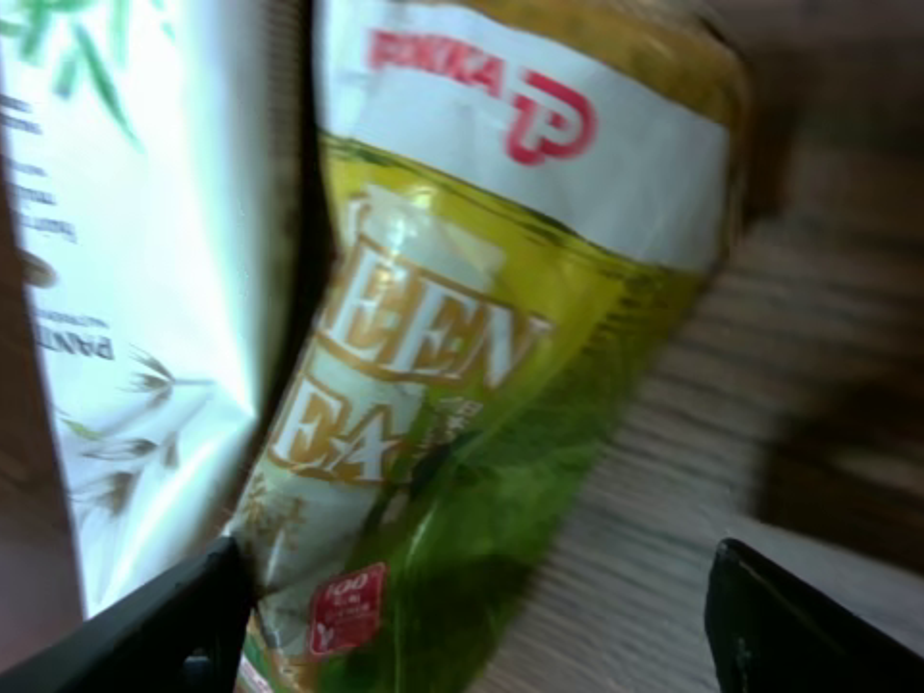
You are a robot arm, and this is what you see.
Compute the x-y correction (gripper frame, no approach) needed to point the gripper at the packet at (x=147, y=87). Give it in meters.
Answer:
0.056 m left / 0.067 m up
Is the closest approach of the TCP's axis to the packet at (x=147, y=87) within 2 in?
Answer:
no
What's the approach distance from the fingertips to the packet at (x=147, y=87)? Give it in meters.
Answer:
0.042 m
